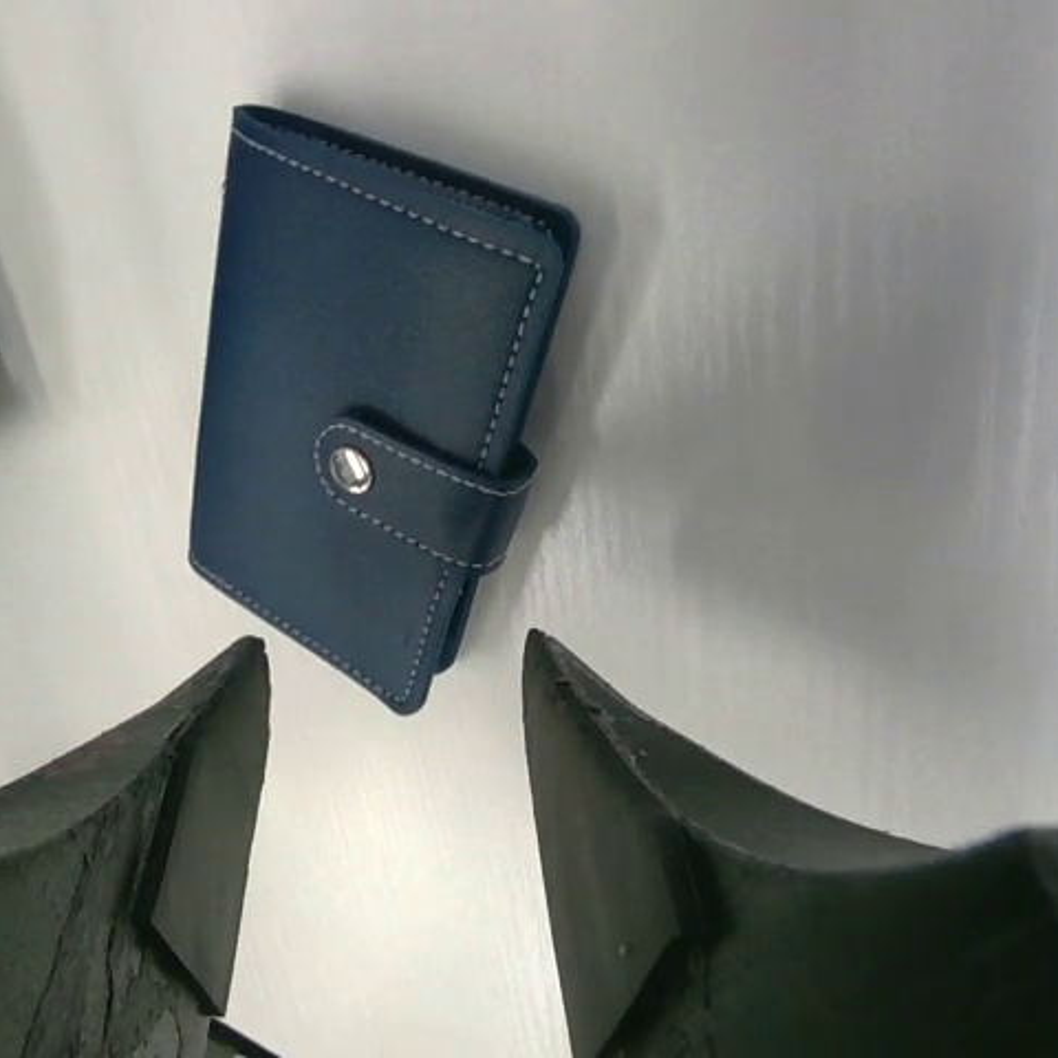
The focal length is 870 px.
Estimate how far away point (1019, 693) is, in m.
0.130
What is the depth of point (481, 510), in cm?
15.3
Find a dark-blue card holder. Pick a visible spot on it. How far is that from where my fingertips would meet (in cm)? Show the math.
Where the fingertips would meet: at (397, 653), depth ≈ 14.9 cm
Dark-blue card holder: at (391, 285), depth ≈ 14.8 cm
Forward = object depth - fingertip depth = 14.8 - 14.9 = -0.1 cm
Right of the fingertips ≈ -0.1 cm
Down from the fingertips ≈ -6.3 cm
Total distance = sqrt(forward^2 + right^2 + down^2) = sqrt((-0.1)^2 + (-0.1)^2 + (-6.3)^2) = 6.3 cm
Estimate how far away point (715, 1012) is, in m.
0.063
